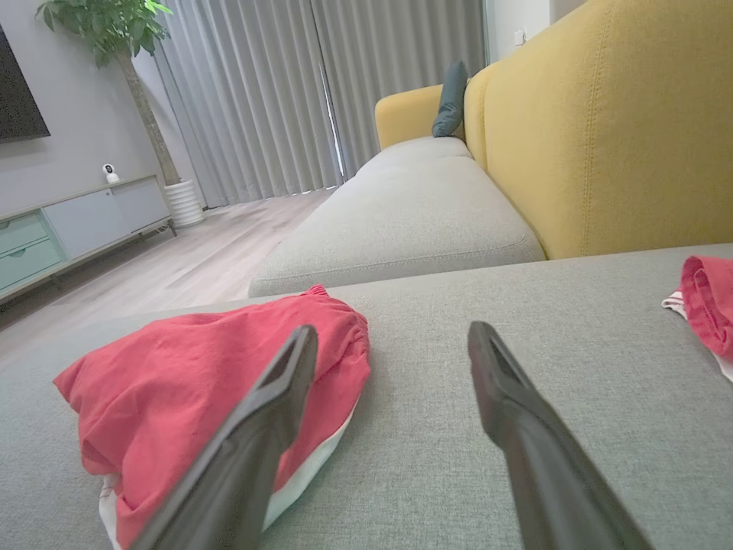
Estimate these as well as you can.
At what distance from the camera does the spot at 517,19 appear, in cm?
About 209.2 cm.
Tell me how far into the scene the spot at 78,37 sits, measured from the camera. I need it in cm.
About 290.4 cm.
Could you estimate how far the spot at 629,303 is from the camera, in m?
About 0.302 m.
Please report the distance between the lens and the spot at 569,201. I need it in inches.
About 21.9 in.
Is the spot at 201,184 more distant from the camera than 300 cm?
Yes.
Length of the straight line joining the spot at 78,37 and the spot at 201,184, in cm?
About 153.3 cm.
